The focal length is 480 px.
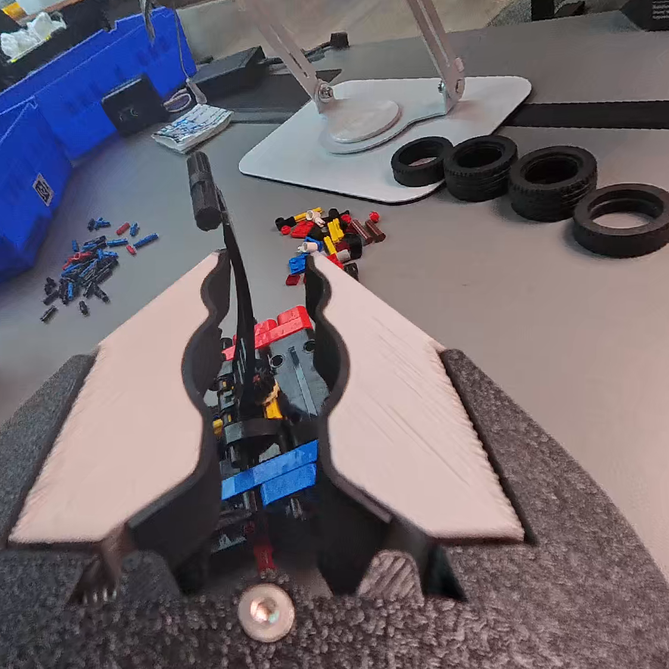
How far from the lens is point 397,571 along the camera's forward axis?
62 mm

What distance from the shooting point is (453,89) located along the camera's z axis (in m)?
0.375

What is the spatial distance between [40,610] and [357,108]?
45.3 centimetres

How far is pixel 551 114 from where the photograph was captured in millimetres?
355

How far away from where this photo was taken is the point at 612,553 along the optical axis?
0.069 meters

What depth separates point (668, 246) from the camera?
25.2 cm

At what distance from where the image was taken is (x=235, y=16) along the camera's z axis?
12.069 feet

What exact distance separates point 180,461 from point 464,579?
0.041m

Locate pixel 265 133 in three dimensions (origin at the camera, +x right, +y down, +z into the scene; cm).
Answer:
(-7.8, -21.9, 50.1)

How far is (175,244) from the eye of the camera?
1.330ft

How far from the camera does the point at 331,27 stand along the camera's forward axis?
9.815 feet

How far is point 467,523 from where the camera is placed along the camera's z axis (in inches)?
2.74

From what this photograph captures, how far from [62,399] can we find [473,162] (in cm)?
31.4

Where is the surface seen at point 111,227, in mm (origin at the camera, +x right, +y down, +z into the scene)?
(-237, -113, 471)

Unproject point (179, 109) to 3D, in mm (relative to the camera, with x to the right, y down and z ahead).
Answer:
(-230, -331, 655)
